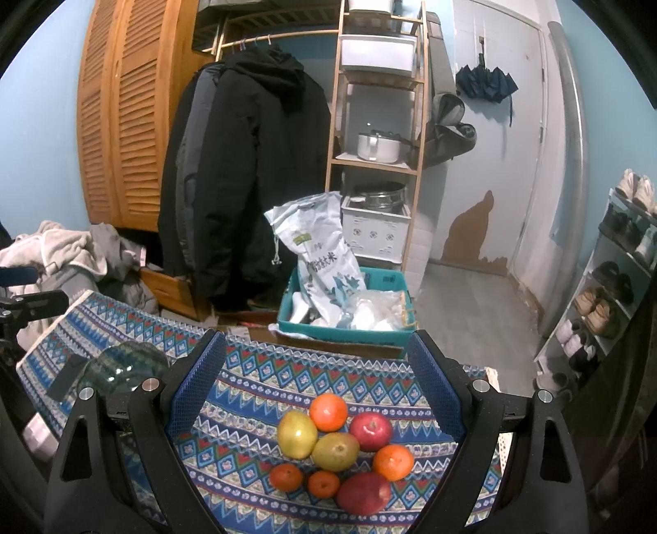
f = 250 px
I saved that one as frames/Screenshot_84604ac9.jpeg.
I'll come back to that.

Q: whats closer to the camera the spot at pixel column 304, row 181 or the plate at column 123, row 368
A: The plate at column 123, row 368 is closest.
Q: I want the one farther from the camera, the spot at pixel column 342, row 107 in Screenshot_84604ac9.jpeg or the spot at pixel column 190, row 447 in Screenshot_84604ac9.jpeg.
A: The spot at pixel column 342, row 107 in Screenshot_84604ac9.jpeg is more distant.
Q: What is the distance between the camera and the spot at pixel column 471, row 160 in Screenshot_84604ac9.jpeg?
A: Maybe 125.0 cm.
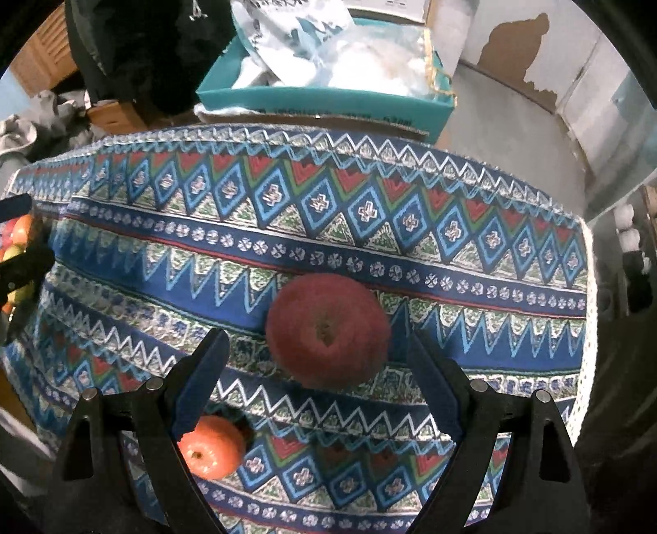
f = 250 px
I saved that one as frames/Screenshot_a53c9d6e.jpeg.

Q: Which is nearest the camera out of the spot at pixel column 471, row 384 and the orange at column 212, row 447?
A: The spot at pixel column 471, row 384, I think.
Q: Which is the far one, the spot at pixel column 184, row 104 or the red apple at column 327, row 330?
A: I'd go with the spot at pixel column 184, row 104.
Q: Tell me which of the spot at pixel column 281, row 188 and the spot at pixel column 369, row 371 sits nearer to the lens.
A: The spot at pixel column 369, row 371 is nearer.
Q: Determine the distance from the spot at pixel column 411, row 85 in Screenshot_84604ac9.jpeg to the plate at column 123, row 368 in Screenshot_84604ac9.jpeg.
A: About 118.5 cm.
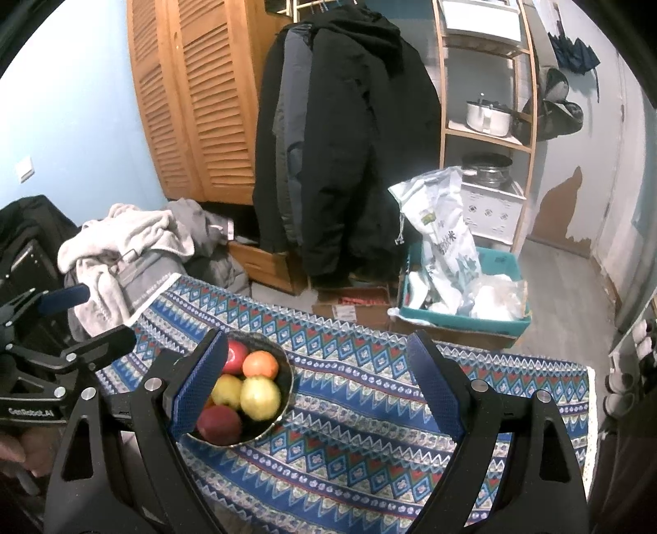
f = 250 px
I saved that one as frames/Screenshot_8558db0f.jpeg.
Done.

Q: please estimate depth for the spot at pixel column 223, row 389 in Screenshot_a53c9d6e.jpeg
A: Around 16.1 cm.
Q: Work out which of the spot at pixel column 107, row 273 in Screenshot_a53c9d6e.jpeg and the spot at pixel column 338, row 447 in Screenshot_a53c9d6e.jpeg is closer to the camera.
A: Closer: the spot at pixel column 338, row 447 in Screenshot_a53c9d6e.jpeg
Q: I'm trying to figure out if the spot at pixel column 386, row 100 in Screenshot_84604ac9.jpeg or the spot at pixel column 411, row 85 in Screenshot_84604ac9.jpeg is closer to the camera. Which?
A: The spot at pixel column 411, row 85 in Screenshot_84604ac9.jpeg is closer.
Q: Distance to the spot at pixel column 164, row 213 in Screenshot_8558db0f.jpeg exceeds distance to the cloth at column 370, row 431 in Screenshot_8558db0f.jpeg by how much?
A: 35.1 cm more distance.
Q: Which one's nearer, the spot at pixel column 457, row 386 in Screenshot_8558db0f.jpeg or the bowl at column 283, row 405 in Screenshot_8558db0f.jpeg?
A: The spot at pixel column 457, row 386 in Screenshot_8558db0f.jpeg is closer to the camera.
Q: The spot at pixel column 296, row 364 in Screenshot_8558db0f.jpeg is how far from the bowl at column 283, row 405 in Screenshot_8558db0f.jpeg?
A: 11.3 cm or so.
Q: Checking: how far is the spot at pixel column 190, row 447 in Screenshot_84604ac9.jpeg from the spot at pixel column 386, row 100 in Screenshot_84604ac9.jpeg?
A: I'd say 121.0 cm.
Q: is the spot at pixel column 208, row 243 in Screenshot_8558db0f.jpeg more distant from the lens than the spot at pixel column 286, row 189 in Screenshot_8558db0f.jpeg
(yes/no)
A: yes
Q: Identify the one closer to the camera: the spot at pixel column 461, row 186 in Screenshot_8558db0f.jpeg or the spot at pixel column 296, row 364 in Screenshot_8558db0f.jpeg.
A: The spot at pixel column 296, row 364 in Screenshot_8558db0f.jpeg is closer to the camera.
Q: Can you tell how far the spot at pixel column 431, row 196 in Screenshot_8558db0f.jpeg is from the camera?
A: The spot at pixel column 431, row 196 in Screenshot_8558db0f.jpeg sits about 54.0 cm away.
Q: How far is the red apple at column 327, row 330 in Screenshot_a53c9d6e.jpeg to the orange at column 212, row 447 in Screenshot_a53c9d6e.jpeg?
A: Looks like 10.4 cm.
